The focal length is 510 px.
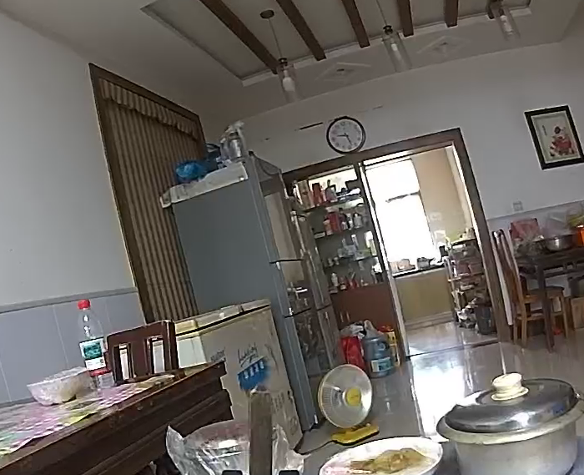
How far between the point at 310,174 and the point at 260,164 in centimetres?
164.6

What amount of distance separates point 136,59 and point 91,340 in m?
2.687

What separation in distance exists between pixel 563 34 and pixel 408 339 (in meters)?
3.541

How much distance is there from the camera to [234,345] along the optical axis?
2.270m

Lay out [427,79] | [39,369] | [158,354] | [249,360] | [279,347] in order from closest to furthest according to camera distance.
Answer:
[158,354] → [39,369] → [249,360] → [279,347] → [427,79]

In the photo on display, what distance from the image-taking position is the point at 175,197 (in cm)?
341.8

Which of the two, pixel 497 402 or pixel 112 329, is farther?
pixel 112 329

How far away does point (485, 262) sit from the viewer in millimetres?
4701

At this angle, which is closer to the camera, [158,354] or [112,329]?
[158,354]

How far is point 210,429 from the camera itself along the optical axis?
693mm

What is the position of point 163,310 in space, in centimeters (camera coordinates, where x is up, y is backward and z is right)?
(-43.1, -300.1, -77.0)

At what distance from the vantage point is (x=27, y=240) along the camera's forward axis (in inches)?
80.10

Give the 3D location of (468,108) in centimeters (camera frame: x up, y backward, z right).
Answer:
(130.2, -468.9, 169.6)

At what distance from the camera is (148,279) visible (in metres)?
2.957

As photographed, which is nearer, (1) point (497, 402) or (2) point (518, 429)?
(2) point (518, 429)

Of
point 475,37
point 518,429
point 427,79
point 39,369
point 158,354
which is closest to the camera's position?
point 518,429

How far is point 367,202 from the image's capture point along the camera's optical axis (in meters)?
5.027

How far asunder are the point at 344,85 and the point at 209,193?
7.236ft

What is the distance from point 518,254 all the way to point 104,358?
156.70 inches

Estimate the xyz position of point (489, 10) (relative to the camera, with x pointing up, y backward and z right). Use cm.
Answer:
(200.2, -384.7, 166.4)

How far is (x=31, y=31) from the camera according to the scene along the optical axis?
2439mm

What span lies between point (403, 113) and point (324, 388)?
3.098 meters

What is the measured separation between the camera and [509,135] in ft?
15.048
